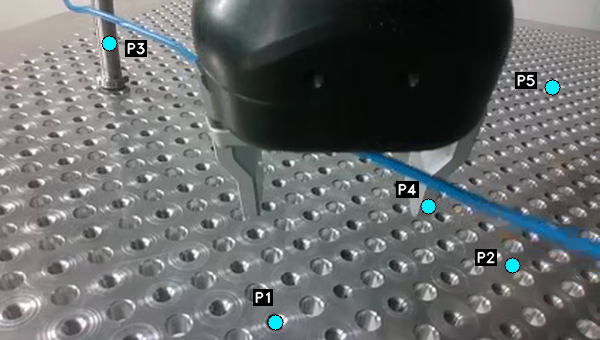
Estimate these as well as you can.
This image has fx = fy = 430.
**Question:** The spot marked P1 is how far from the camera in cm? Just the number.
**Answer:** 14.5

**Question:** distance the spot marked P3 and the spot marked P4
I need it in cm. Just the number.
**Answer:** 21.4

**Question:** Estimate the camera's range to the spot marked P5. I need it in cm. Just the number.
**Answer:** 38.7

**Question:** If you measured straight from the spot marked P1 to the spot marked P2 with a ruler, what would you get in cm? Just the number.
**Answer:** 10.5

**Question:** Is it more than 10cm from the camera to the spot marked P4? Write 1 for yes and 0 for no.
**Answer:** 1

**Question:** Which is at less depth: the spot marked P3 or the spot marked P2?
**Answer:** spot marked P2

